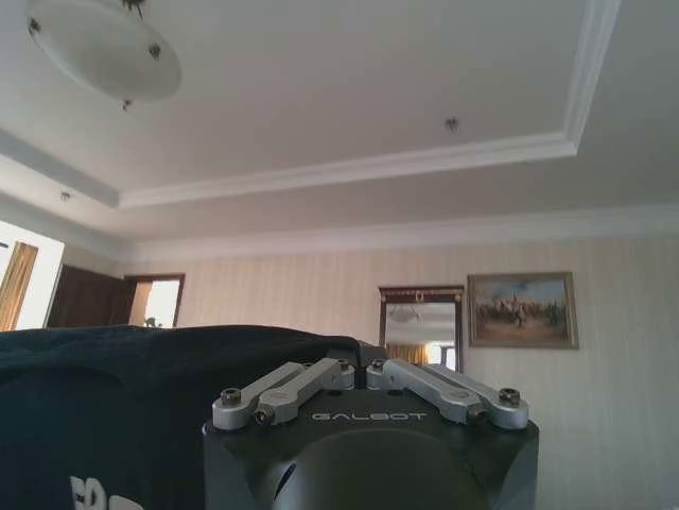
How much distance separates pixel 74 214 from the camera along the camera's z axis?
4.148 metres

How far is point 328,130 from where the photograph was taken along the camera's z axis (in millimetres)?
2710

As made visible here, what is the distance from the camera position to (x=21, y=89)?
8.174 feet

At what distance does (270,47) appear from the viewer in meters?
2.047

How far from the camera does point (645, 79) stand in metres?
1.954

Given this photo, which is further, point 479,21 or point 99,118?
point 99,118

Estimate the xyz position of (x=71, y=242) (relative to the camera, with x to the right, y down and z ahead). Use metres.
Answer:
(-2.827, -0.164, 4.435)

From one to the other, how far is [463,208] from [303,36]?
6.536 ft

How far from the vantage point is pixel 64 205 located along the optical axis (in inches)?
155.49

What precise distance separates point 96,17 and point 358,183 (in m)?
1.973

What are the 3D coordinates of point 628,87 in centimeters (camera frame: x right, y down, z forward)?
(142.9, -82.9, 200.6)

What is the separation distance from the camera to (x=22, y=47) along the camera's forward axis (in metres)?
2.150

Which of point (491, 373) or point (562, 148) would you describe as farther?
point (491, 373)

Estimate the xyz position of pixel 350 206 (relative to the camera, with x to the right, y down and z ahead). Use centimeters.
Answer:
(13.4, -43.4, 352.7)

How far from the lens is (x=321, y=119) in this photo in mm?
2599

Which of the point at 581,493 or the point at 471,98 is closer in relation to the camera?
the point at 471,98

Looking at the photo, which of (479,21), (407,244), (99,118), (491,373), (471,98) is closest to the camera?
(479,21)

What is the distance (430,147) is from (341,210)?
3.504 feet

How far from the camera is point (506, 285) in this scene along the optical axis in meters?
3.379

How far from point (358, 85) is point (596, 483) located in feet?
9.882

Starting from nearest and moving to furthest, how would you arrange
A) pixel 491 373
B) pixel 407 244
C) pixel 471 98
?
pixel 471 98, pixel 491 373, pixel 407 244

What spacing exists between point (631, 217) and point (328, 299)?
2570 mm

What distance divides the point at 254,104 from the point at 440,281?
6.904ft
